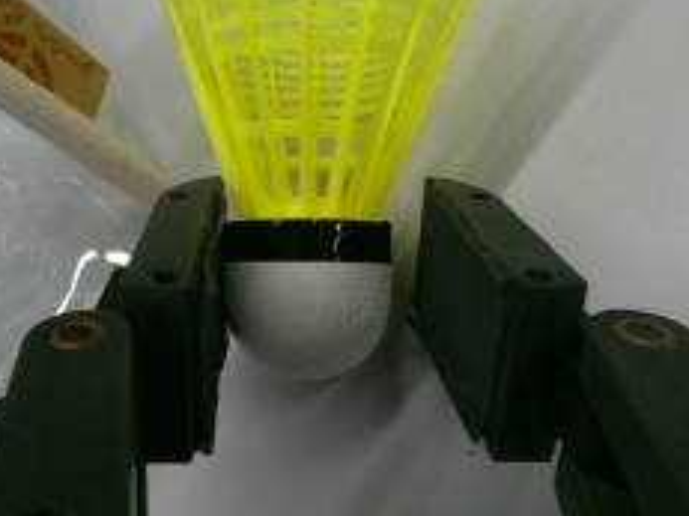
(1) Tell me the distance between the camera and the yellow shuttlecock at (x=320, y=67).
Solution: ~3 in
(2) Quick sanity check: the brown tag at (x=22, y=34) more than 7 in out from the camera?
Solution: no
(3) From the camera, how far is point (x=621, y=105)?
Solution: ~5 in
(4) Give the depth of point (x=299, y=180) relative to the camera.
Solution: ~3 in
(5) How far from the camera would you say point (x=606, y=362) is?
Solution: ~3 in
